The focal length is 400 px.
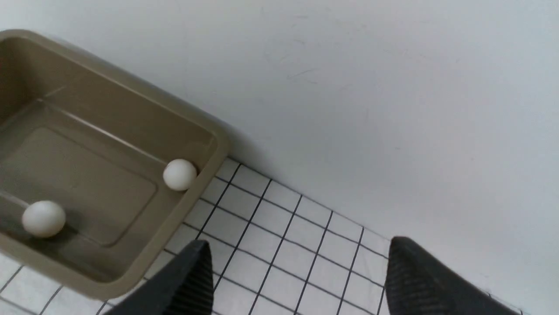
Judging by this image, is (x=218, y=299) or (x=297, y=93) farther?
(x=218, y=299)

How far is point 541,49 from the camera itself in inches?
11.37

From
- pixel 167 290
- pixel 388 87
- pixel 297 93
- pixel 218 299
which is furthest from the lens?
pixel 218 299

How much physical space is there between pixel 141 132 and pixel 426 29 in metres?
0.363

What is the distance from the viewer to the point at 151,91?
473 millimetres

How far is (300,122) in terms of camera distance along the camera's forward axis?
17.73 inches

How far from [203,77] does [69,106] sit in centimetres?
20.1

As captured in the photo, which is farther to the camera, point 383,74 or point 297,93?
point 297,93

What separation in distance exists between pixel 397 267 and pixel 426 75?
10.68 inches

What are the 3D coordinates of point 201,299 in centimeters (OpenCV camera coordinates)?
(-2.3, 3.5, 10.4)

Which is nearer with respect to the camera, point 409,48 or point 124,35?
point 409,48

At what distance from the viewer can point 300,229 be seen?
524mm

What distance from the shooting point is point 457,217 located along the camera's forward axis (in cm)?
46.0

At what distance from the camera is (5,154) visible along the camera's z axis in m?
0.479

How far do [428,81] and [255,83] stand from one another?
0.182m

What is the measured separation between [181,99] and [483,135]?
0.352 metres

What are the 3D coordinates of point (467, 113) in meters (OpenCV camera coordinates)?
(0.159, -0.045, 0.354)

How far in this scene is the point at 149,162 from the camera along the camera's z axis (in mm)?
520

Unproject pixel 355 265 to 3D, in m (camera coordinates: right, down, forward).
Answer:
(0.087, 0.131, 0.516)

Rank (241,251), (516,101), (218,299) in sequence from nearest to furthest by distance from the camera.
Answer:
(516,101) → (218,299) → (241,251)

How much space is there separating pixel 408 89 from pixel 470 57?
59mm

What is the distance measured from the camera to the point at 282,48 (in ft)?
1.263

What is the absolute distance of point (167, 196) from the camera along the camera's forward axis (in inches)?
19.72
